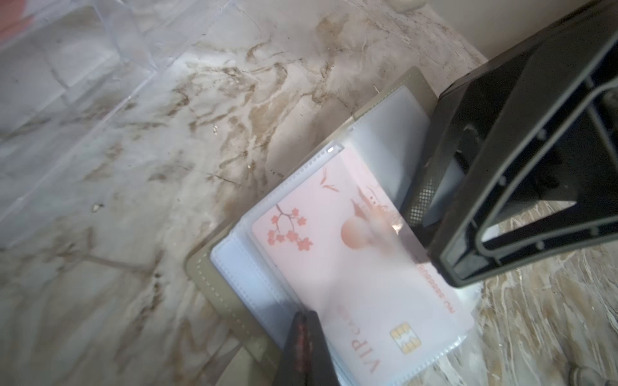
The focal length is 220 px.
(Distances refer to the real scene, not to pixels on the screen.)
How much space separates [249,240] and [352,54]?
7.25 inches

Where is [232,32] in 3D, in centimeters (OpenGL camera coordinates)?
(-5.0, 10.9, -15.1)

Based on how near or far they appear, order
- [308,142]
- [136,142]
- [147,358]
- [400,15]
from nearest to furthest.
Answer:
1. [147,358]
2. [136,142]
3. [308,142]
4. [400,15]

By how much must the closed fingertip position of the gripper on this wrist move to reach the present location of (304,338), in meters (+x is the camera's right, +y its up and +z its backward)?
(-0.001, 0.004, 0.017)

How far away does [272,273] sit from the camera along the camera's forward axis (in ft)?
0.30

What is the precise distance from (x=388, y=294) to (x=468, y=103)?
8.8 centimetres

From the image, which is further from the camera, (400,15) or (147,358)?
(400,15)

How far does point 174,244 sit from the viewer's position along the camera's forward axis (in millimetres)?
95

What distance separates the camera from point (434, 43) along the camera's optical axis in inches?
10.32

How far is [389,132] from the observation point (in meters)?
0.11

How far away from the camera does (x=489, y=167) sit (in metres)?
0.07

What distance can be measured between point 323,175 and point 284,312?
56 millimetres

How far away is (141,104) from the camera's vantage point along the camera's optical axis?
111mm

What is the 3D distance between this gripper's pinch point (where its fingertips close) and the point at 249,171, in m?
0.08

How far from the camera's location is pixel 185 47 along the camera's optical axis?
13.3 centimetres

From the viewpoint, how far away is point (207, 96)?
12.6 cm

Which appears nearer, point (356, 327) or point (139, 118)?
point (356, 327)

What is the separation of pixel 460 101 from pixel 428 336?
96 millimetres

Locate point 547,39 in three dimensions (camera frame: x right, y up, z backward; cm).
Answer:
(8.4, 5.3, -7.6)

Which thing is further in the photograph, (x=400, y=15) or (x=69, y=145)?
(x=400, y=15)

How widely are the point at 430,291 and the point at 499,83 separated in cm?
8.9

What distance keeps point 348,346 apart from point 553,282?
0.21 meters

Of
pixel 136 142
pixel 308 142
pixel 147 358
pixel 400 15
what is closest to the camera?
pixel 147 358

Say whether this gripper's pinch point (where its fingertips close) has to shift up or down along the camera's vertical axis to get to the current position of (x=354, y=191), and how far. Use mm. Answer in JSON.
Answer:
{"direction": "up", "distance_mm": 54}

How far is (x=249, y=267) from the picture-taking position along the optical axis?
0.09 m

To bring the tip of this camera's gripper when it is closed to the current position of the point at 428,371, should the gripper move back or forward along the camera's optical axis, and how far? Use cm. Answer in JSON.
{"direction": "forward", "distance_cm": 2.1}

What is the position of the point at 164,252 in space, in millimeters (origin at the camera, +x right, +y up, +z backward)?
(-60, -21, -93)
